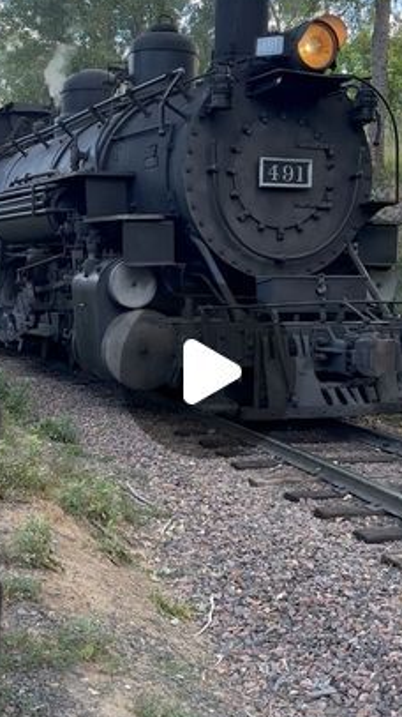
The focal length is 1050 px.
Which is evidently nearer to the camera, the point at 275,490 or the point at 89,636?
the point at 89,636

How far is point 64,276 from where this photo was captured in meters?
10.0

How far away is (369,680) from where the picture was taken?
391 cm

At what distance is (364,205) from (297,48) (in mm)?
1592

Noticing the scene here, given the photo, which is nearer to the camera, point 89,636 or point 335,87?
point 89,636

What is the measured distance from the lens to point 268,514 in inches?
238

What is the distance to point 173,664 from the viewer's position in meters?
3.98

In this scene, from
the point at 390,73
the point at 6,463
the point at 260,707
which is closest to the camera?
the point at 260,707

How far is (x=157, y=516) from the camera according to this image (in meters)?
6.11

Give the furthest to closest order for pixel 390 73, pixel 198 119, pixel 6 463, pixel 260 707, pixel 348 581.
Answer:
pixel 390 73 → pixel 198 119 → pixel 6 463 → pixel 348 581 → pixel 260 707

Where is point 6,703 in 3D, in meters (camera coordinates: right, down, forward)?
(-0.62, 1.09, 3.32)

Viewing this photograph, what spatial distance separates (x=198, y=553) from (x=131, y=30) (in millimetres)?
34822

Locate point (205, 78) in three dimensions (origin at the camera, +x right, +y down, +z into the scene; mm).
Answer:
(36, -2287, 8637)

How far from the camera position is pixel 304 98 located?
344 inches

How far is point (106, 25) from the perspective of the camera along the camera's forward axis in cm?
3672

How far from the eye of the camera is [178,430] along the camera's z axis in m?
8.50

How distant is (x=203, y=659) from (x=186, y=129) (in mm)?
5198

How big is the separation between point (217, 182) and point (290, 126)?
86 centimetres

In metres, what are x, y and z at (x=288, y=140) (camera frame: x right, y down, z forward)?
(0.73, -1.81, 8.78)

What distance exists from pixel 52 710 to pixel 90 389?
7.40 meters

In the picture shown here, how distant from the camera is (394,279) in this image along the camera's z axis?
9622 mm

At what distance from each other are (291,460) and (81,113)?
512cm
